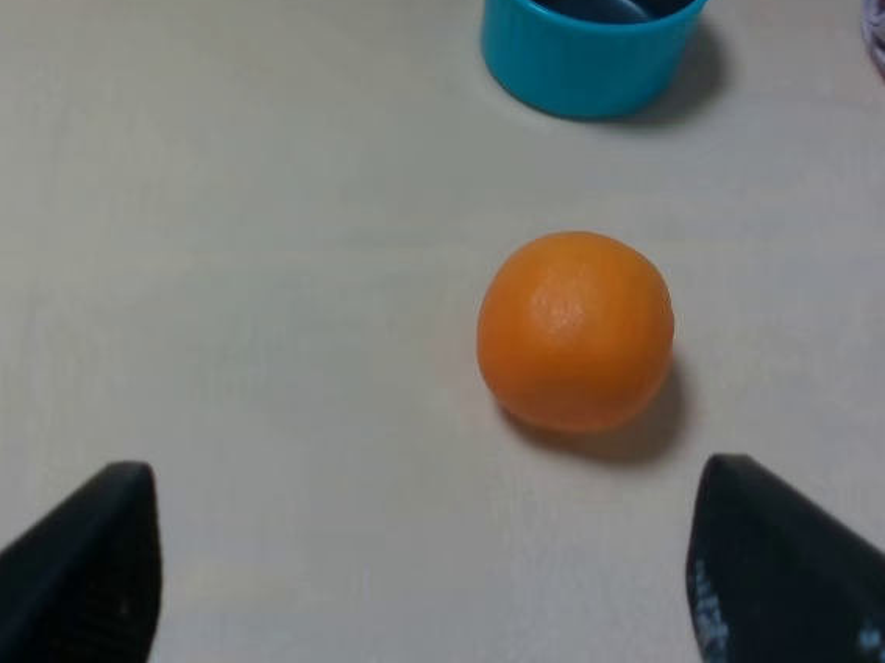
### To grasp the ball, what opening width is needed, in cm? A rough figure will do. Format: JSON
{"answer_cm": 7}

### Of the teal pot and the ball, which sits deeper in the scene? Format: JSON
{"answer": "teal pot"}

